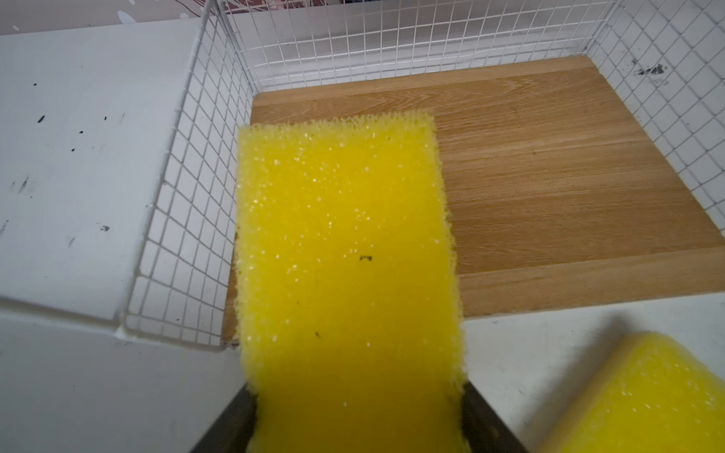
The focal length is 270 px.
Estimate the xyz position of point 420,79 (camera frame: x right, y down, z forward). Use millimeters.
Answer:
(50, -118, 235)

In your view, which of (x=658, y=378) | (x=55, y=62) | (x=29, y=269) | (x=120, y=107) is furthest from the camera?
(x=55, y=62)

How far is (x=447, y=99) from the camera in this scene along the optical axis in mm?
222

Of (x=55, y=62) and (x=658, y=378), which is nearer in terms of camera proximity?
(x=658, y=378)

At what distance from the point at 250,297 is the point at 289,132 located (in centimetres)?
5.0

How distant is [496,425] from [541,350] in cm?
11.2

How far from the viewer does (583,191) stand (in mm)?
181

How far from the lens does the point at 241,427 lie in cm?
6.9

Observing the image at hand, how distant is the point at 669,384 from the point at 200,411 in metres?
0.228

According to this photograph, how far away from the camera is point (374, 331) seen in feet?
0.265

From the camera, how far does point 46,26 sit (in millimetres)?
341

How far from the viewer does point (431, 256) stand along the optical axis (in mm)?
86

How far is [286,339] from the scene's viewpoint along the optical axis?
79 mm

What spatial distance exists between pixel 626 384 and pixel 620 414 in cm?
1.3

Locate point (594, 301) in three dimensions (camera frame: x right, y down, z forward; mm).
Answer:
(124, 38, 153)

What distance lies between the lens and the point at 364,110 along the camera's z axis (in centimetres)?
22.1

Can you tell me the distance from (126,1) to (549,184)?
50.0cm

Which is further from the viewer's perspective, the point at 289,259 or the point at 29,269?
the point at 29,269

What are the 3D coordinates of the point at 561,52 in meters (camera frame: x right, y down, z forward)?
(0.180, -0.147, 0.250)

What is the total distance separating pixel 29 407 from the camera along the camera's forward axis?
0.485ft

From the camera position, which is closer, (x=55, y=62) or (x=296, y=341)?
(x=296, y=341)

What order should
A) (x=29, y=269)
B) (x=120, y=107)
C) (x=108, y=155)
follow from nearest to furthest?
(x=29, y=269), (x=108, y=155), (x=120, y=107)

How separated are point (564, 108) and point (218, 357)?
288 millimetres
